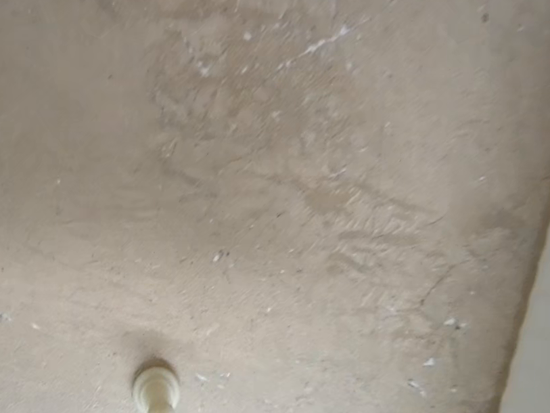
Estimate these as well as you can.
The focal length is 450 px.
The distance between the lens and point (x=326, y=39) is 8.4 inches.
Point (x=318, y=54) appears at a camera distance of 8.3 inches.
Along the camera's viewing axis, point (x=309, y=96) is 8.2 inches out.
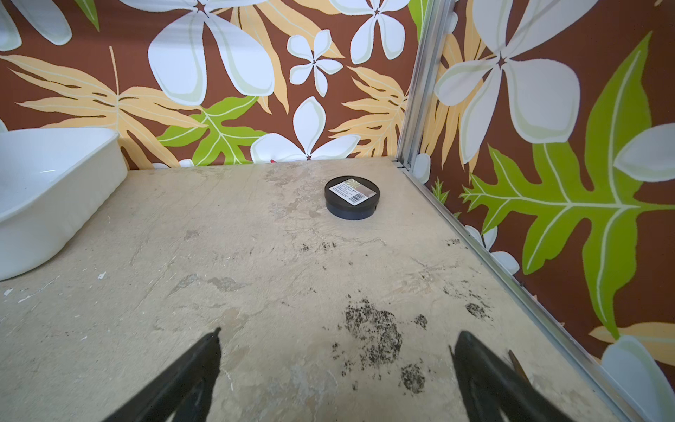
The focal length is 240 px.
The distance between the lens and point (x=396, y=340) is 8.2 inches.
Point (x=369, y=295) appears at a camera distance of 9.5 inches.
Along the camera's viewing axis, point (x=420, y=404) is 6.8 inches out.
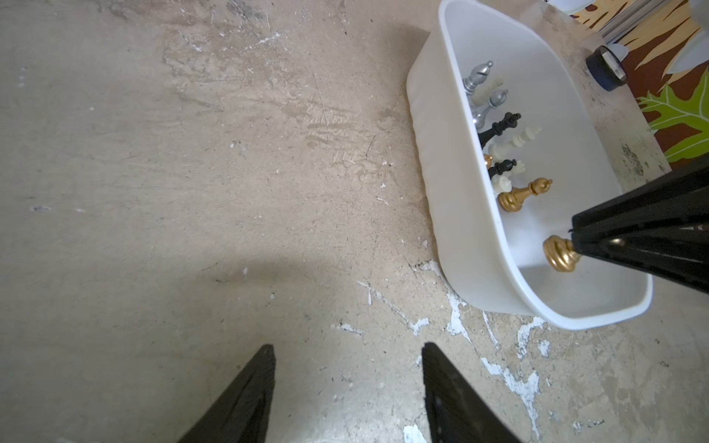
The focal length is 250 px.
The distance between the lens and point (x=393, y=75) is 9.6 inches.
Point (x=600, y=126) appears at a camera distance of 16.1 inches.
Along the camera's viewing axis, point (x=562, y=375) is 8.3 inches out.
